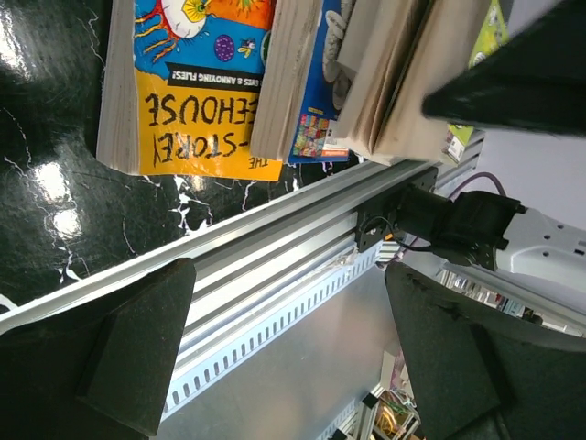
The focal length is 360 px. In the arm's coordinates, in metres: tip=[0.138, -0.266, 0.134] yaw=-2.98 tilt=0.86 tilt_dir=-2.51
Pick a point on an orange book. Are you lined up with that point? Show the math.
Orange book: pixel (197, 119)
Spot straight below the gripper: (145, 182)
Error right in the image: about 0.028 m
Error up in the image: about 0.039 m
Image right, in the arm's axes = (cos(yaw), sin(yaw)) = (cos(-2.98), sin(-2.98)) = (-0.987, -0.161)
Image up, in the arm's axes = (-sin(yaw), cos(yaw)) = (0.161, -0.987)
Move = error right * image right + error up * image up = 0.028 * (-0.987, -0.161) + 0.039 * (0.161, -0.987) = (-0.021, -0.043) m
Goal = tip + move = (0.138, -0.266) + (-0.021, -0.043) = (0.117, -0.309) m
Length of the move = sqrt((-0.021)^2 + (-0.043)^2) = 0.048 m
Lined up (within 0.02 m)? 0.048 >= 0.02, so no
